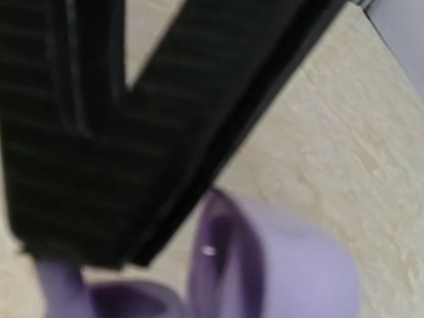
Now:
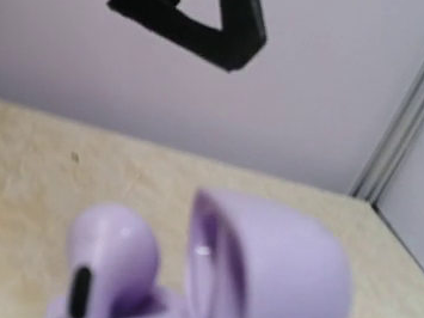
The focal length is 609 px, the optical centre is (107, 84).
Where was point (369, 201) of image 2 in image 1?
[361, 6]
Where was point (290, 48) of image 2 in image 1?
out of view
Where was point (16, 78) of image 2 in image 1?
out of view
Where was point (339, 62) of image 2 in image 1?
out of view
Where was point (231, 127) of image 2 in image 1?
out of view
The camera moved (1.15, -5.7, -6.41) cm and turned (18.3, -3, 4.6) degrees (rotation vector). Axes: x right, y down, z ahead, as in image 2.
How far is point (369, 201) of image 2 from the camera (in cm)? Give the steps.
Match in image 1: (361, 6)
Lens distortion: too large to triangulate
Estimated depth ≈ 92.3 cm
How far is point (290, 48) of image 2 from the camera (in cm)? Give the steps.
Match in image 1: out of view, so can't triangulate
Estimated depth ≈ 81.8 cm
